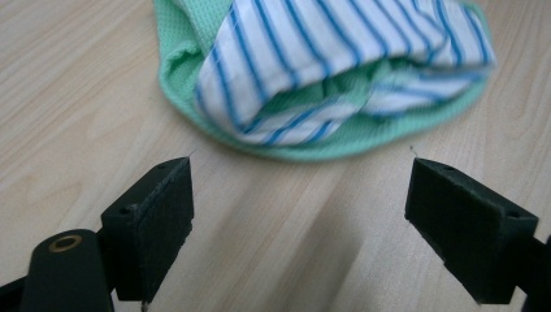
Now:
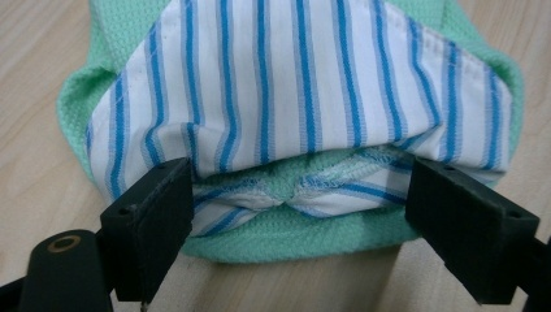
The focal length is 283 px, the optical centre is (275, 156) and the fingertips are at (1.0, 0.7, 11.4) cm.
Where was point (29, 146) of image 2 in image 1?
[106, 103]
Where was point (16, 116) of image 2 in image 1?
[97, 79]
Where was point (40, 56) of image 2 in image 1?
[119, 37]
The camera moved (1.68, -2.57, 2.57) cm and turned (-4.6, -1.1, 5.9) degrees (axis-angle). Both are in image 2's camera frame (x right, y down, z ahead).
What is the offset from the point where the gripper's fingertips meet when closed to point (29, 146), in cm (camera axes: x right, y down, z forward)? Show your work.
Match in image 1: (106, 103)
Lens distortion: small
Corrected for the turn = (106, 103) rotated by (4.6, 1.1, -5.9) degrees = (105, 97)
Parallax in x = 105 - 29 = 76 px
Pixels from centre = 105 - 275 = -170 px
Depth = (focal length * move right - pixels from centre * move ahead) / parallax = (283 * 1.68 - (-170) * 2.57) / 76 = (475.44 - (-436.9)) / 76 = 912.34 / 76 = 12.0 cm
Right of the camera: about -10.6 cm
Down from the camera: about -0.4 cm
Offset = (right, down, depth) - fingertips = (-10.6, -0.4, 12.0) - (1.0, 0.7, 11.4) = (-11.6, -1.1, 0.6) cm
Would the fingertips close on that exact spot? no
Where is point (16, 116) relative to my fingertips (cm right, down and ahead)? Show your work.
Match in image 1: (97, 79)
Lens distortion: small
Corrected for the turn = (97, 79) rotated by (4.6, 1.1, -5.9) degrees = (92, 74)
Parallax in x = 92 - 16 = 76 px
Pixels from centre = 92 - 275 = -183 px
Depth = (focal length * move right - pixels from centre * move ahead) / parallax = (283 * 1.68 - (-183) * 2.57) / 76 = (475.44 - (-470.31)) / 76 = 945.75 / 76 = 12.4 cm
Right of the camera: about -11.5 cm
Down from the camera: about -1.8 cm
Offset = (right, down, depth) - fingertips = (-11.5, -1.8, 12.4) - (1.0, 0.7, 11.4) = (-12.5, -2.5, 1.0) cm
Would the fingertips close on that exact spot? no
